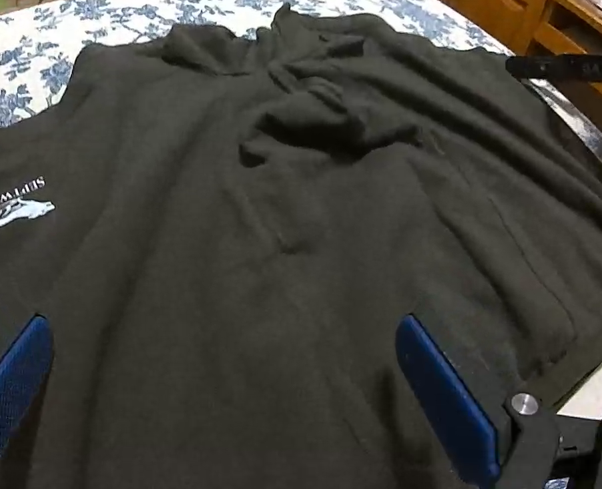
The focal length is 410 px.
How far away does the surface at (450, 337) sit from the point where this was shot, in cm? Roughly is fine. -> about 10 cm
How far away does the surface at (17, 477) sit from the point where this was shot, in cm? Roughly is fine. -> about 8 cm
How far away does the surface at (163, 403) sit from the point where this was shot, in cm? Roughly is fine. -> about 11 cm
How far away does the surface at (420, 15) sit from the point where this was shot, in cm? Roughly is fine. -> about 34 cm
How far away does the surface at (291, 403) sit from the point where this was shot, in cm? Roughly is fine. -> about 12 cm
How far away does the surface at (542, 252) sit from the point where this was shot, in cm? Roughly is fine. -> about 18 cm
